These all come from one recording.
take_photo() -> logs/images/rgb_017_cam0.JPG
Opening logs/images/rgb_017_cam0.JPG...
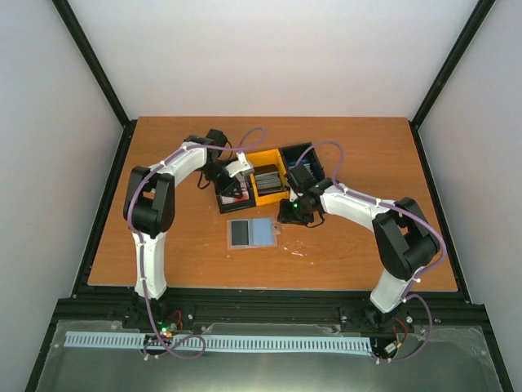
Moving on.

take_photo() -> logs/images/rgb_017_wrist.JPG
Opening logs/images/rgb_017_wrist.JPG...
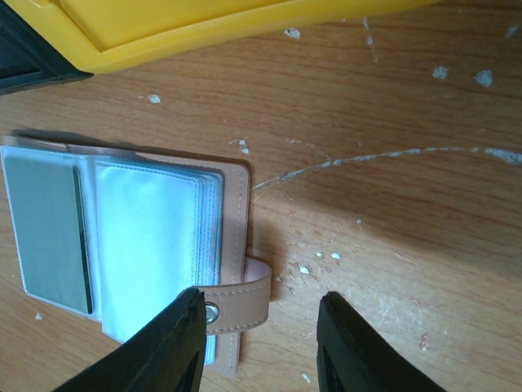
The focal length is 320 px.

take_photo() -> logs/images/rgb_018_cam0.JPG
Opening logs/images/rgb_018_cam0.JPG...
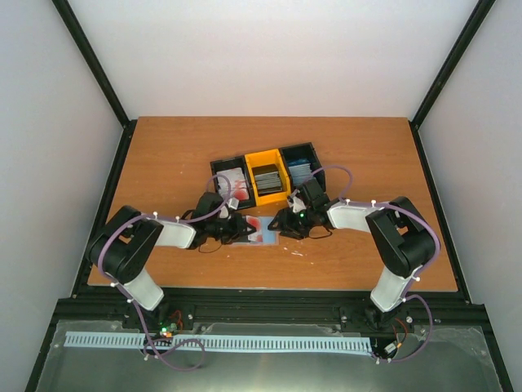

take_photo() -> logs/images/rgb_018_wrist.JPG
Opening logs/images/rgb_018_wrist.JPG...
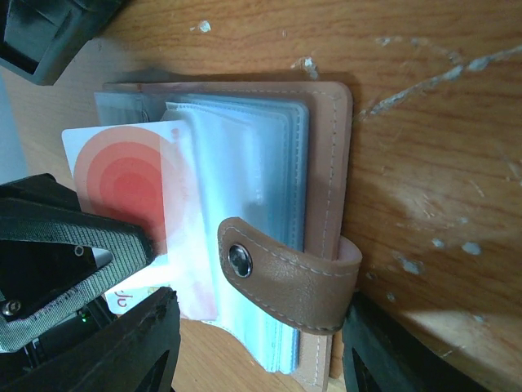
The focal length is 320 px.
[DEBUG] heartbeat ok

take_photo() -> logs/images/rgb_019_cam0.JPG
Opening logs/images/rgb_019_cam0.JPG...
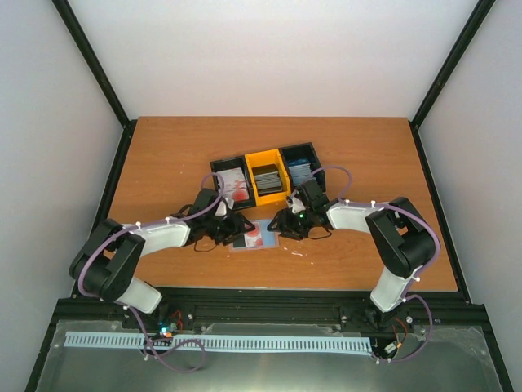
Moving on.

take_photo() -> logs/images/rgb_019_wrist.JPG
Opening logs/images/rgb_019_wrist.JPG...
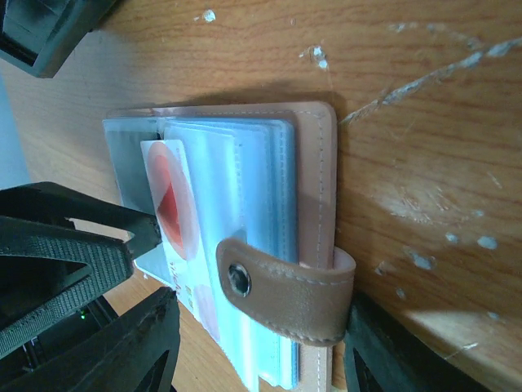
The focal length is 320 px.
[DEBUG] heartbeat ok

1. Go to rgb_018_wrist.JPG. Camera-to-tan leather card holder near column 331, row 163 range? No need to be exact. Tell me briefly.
Approximately 83 mm.
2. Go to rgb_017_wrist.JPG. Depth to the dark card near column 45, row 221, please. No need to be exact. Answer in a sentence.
The dark card near column 45, row 221 sits about 174 mm away.
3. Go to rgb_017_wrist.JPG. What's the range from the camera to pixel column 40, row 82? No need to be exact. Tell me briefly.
Depth: 124 mm.
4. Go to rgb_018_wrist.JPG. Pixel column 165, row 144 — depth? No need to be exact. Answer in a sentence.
It's about 116 mm away.
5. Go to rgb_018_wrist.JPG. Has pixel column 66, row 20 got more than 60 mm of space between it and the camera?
yes
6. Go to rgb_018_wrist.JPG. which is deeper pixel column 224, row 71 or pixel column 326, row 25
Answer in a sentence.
The farther one is pixel column 224, row 71.
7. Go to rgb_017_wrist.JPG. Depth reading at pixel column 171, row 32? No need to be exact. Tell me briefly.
Somewhere near 95 mm.
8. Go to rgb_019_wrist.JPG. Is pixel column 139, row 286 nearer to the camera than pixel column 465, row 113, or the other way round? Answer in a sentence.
It looks like pixel column 465, row 113 is nearer.
